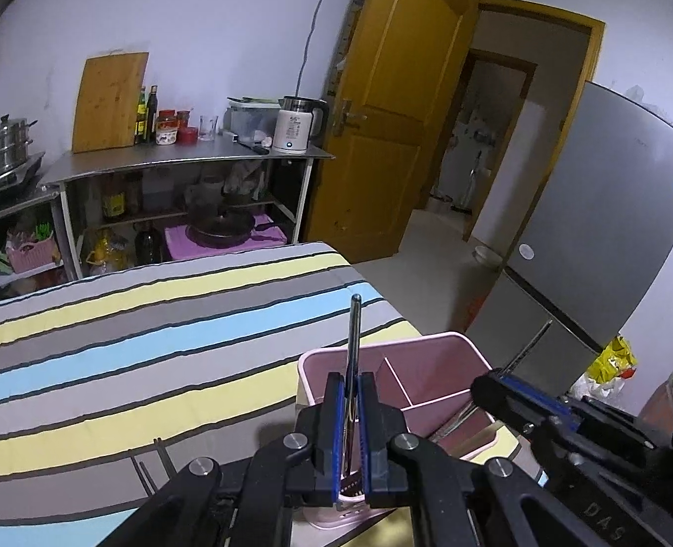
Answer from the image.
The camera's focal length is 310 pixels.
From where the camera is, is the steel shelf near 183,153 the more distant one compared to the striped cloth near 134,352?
yes
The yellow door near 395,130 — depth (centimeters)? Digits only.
152.2
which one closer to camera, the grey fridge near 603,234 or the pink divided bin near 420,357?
pink divided bin
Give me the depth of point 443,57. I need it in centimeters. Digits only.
134.8
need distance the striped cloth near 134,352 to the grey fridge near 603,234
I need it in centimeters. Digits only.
114.9
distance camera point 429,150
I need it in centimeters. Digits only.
178.6
